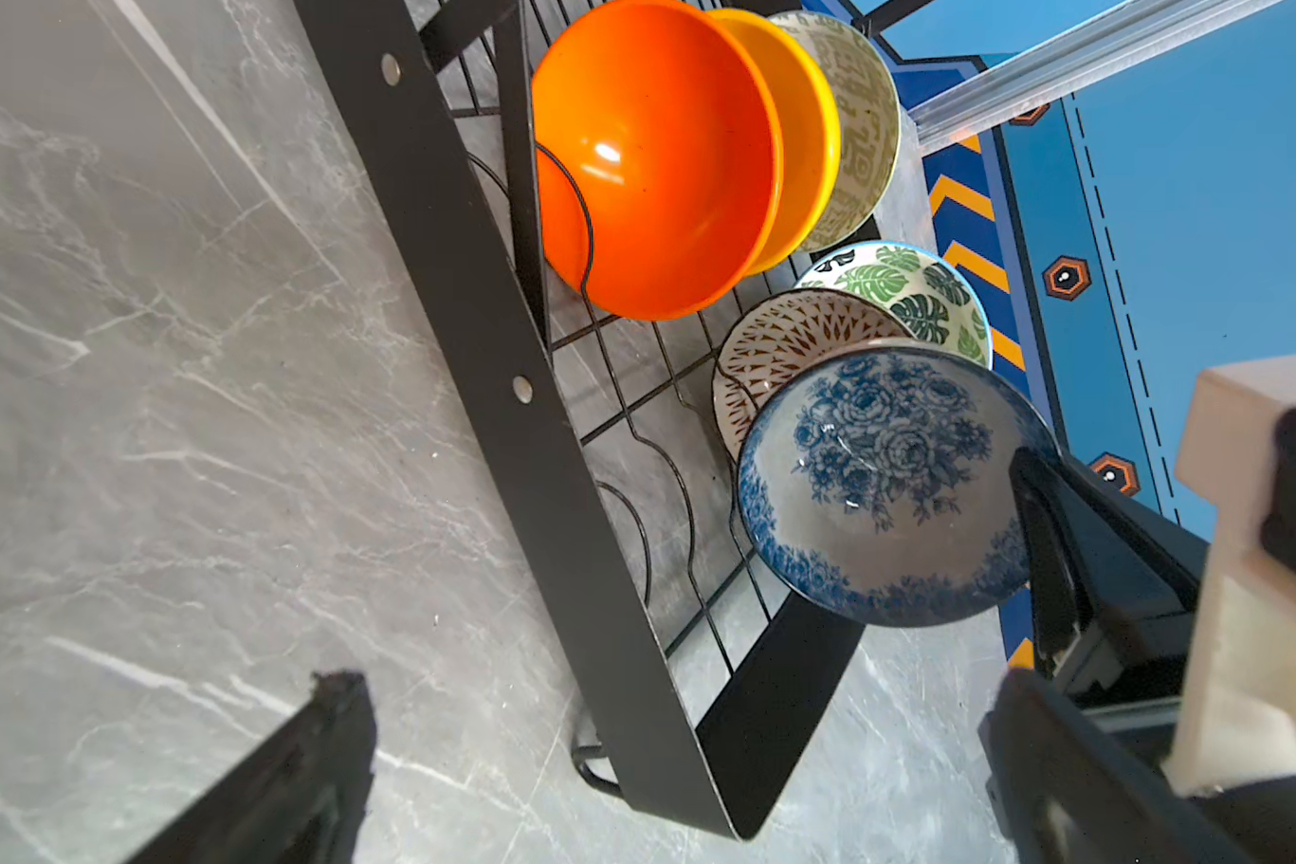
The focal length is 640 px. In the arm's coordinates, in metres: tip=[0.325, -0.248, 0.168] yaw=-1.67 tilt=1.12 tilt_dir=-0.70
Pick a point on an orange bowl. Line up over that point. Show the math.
Orange bowl: at (657, 123)
Going straight down, the gripper lands at: (301, 660)
Gap right in the image ≈ 0.074 m
Gap up in the image ≈ 0.187 m
Image right, in the arm's axes = (cos(yaw), sin(yaw)) = (cos(-1.67), sin(-1.67)) = (-0.099, -0.995)
Image up, in the arm's axes = (-sin(yaw), cos(yaw)) = (0.995, -0.099)
Move = gap right × image right + gap up × image up = 0.074 × (-0.099, -0.995) + 0.187 × (0.995, -0.099) = (0.179, -0.092) m
New position = tip + move = (0.325, -0.248) + (0.179, -0.092) = (0.504, -0.340) m
Distance to move = √(0.179² + (-0.092)²) = 0.201 m
Lined up already (within 0.02 m)? 0.201 ≥ 0.02, so no
